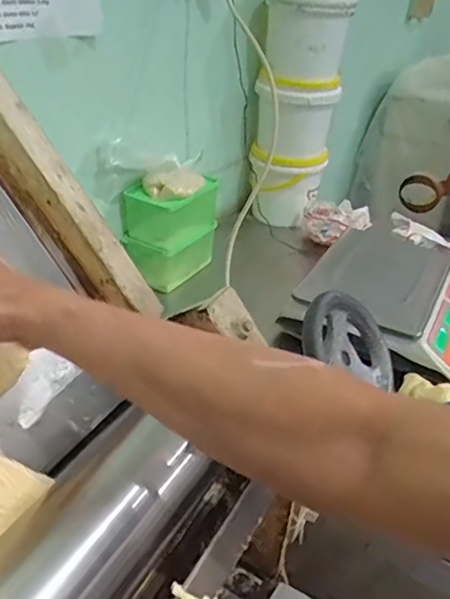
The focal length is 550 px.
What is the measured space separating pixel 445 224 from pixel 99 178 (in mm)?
1152

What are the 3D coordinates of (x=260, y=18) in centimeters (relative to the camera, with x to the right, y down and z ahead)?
(8.2, -64.7, 124.5)

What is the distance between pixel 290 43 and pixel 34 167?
872 millimetres

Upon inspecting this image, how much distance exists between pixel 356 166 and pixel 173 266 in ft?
3.870

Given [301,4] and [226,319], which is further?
[301,4]

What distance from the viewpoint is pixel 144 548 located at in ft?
1.452

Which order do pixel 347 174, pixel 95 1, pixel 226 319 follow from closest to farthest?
pixel 226 319 < pixel 95 1 < pixel 347 174

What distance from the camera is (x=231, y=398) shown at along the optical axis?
37.2cm

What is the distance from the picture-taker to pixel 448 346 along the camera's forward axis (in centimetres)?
101.9

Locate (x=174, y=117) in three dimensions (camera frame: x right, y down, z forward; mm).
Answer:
(-105, -383, 1143)

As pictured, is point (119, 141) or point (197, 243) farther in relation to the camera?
point (197, 243)

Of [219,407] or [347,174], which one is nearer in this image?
[219,407]

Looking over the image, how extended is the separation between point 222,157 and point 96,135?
419 millimetres

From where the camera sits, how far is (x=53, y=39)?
83.9 centimetres

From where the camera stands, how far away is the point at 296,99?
1.266 meters

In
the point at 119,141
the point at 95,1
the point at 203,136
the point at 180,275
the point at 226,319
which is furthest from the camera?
the point at 203,136

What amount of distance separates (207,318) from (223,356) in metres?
0.159

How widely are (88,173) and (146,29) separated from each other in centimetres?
28.2

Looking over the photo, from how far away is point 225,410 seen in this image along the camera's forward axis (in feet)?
1.219

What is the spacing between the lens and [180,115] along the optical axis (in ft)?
3.807

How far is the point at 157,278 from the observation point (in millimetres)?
1158

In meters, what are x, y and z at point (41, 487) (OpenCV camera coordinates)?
(-0.165, 0.169, 0.500)

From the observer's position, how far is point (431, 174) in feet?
6.819
